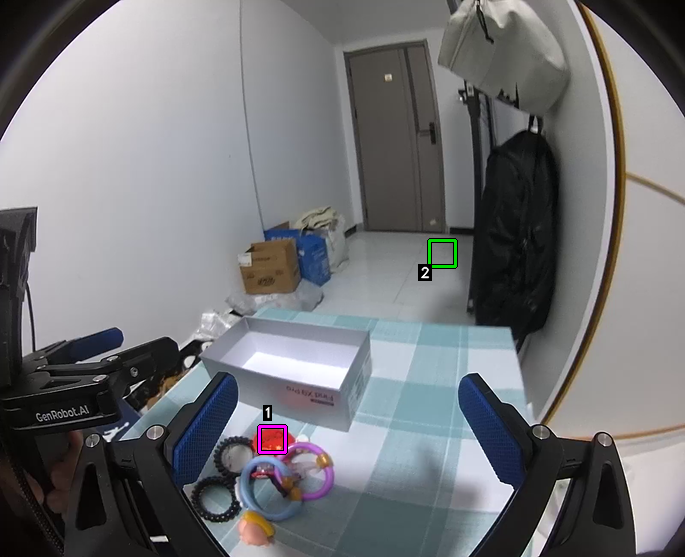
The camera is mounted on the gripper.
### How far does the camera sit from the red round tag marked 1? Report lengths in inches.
8.8

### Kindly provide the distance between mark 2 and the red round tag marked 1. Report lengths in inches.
74.4

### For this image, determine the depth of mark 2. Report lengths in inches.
74.2

